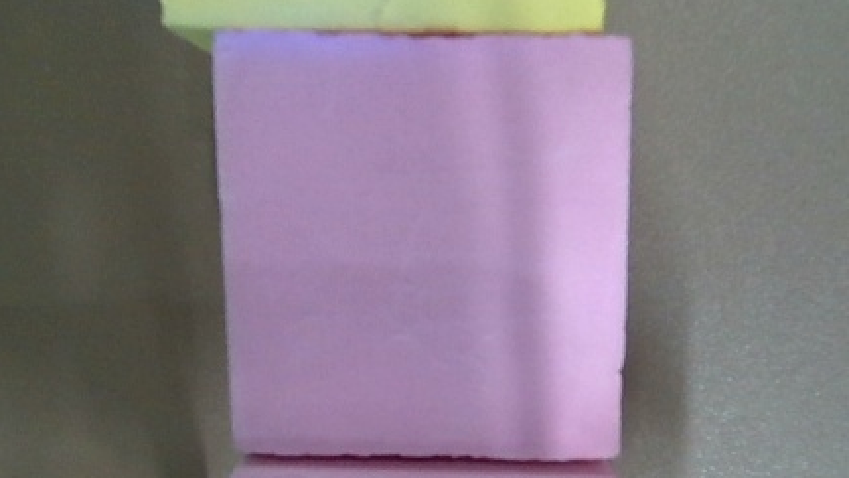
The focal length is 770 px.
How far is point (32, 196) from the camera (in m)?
0.173
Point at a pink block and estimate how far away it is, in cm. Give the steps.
Pixel: (423, 188)
Edges: (417, 456), (422, 37)
Span in the image = √((422 − 417)² + (456 − 37)²) = 419 px
Actual span ≈ 6.1 cm
Distance = focal length × actual span / span in the image = 770 × 6.1 / 419 = 11.2 cm
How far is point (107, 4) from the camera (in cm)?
16.5
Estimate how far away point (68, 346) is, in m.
0.178
